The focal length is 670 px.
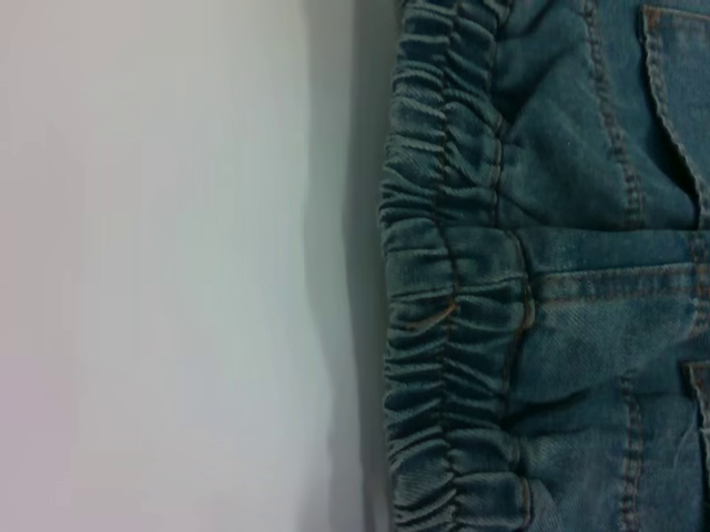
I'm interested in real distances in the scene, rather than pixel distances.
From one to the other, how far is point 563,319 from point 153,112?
0.129 m

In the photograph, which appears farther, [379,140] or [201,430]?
[379,140]

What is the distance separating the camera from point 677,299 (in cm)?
22.7

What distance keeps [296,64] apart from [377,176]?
4.1cm

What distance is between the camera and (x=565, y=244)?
0.687 ft

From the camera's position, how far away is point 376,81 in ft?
0.706

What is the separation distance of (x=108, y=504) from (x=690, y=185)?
0.776 ft

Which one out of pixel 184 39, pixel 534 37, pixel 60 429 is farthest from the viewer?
pixel 534 37

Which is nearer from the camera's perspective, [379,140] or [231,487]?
[231,487]

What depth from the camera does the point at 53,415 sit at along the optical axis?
0.155 m

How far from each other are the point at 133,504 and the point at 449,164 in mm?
126

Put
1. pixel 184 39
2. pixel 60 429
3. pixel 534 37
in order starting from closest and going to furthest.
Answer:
pixel 60 429
pixel 184 39
pixel 534 37

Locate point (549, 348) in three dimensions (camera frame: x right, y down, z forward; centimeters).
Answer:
(6.0, 2.3, 20.0)

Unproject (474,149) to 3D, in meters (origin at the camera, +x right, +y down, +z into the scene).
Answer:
(0.039, -0.037, 0.206)

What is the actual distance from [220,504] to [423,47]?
0.456 feet

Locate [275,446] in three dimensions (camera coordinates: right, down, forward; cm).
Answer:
(-1.9, 4.7, 17.9)

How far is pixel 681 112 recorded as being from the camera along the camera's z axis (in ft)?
0.921

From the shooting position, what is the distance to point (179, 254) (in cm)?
17.5

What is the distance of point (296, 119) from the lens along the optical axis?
199 millimetres

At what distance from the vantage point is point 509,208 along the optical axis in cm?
20.9

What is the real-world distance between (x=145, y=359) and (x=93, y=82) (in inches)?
2.80

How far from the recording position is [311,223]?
0.195 meters

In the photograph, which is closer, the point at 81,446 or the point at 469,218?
the point at 81,446
